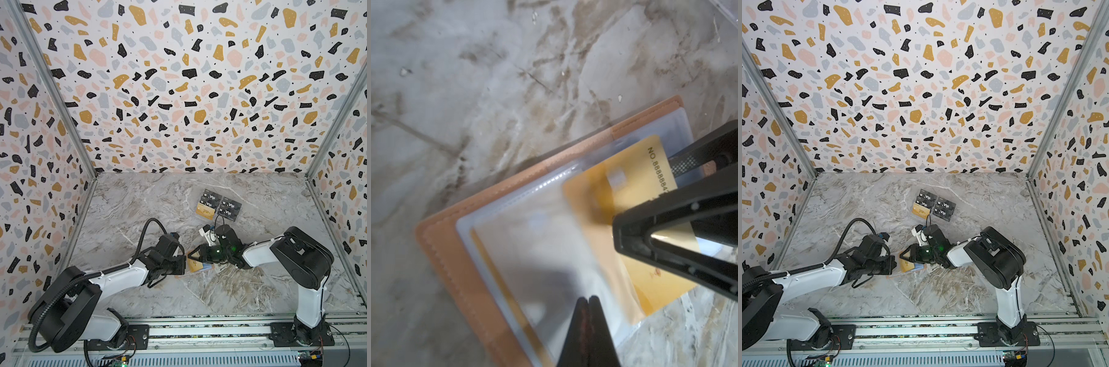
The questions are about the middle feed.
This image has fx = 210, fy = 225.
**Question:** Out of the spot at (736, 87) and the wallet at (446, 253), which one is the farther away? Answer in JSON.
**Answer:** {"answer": "spot at (736, 87)"}

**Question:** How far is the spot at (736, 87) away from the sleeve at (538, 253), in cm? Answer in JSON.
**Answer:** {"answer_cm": 19.5}

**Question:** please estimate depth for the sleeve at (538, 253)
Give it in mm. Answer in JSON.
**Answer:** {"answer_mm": 98}

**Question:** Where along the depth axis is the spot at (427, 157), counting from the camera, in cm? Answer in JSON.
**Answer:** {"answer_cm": 9.6}

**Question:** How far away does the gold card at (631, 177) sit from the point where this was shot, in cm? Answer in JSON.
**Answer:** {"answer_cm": 9.5}

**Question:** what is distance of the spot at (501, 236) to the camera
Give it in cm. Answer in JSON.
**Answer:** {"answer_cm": 9.8}

